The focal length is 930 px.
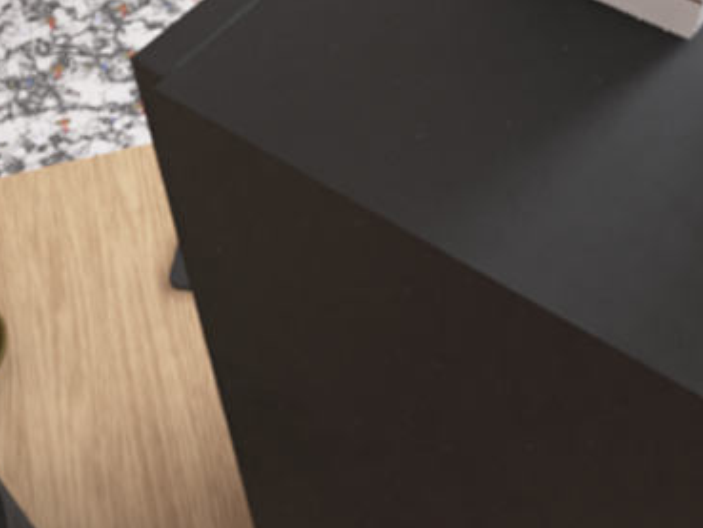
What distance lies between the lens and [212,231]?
0.280 m

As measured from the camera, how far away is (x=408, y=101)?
237mm

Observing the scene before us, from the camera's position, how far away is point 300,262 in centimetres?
25.8

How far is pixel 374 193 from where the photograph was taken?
0.721 ft

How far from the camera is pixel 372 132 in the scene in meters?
0.232

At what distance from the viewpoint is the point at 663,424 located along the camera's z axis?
0.204 metres

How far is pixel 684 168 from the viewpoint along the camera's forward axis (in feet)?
0.735
